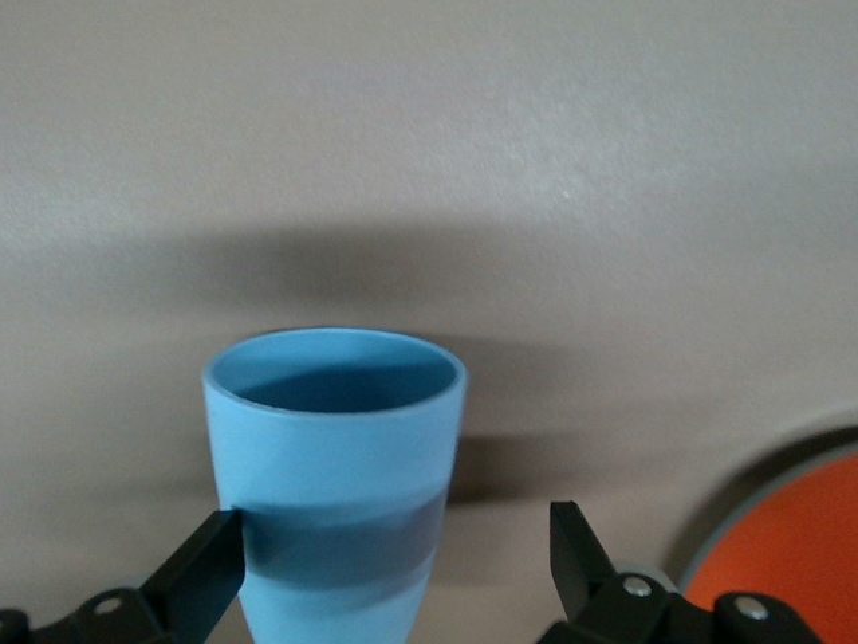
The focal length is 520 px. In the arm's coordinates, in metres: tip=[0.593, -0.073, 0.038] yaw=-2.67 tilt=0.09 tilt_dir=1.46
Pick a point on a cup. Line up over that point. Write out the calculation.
Cup: pixel (335, 443)
Where the gripper would land: (398, 513)
Error right in the image ≈ -0.014 m
Error up in the image ≈ 0.033 m
Image right, in the arm's axes = (cos(yaw), sin(yaw)) = (cos(-2.67), sin(-2.67)) = (-0.891, -0.454)
Image up, in the arm's axes = (-sin(yaw), cos(yaw)) = (0.454, -0.891)
Move = error right × image right + error up × image up = -0.014 × (-0.891, -0.454) + 0.033 × (0.454, -0.891) = (0.027, -0.023) m
Goal = tip + move = (0.593, -0.073) + (0.027, -0.023) = (0.620, -0.096) m
Distance to move = √(0.027² + (-0.023)²) = 0.035 m
Lined up before the move (within 0.02 m)? 0.035 ≥ 0.02, so no
